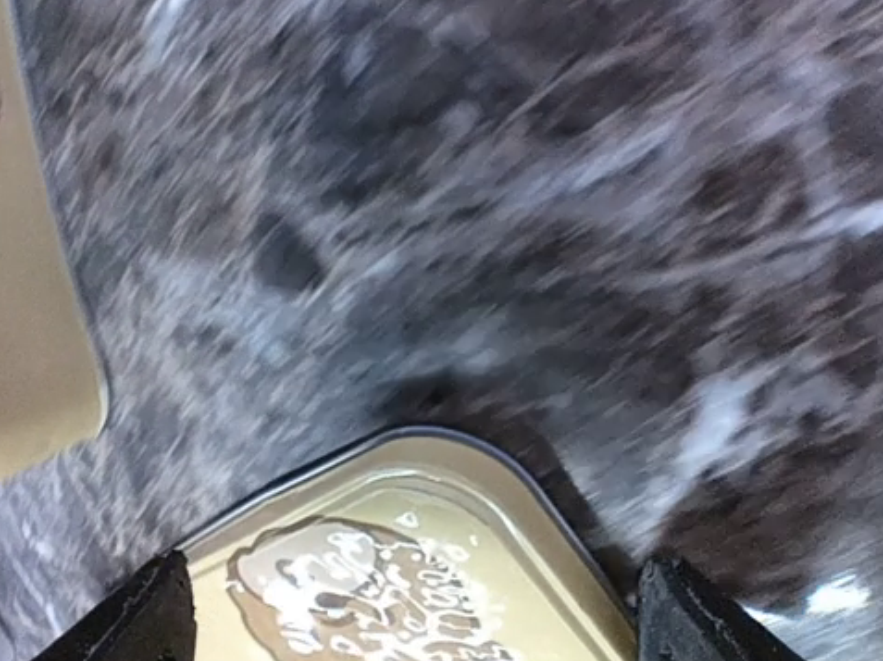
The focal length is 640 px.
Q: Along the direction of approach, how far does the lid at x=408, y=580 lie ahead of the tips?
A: The gripper's remaining advance to be level with the lid at x=408, y=580 is 0.8cm.
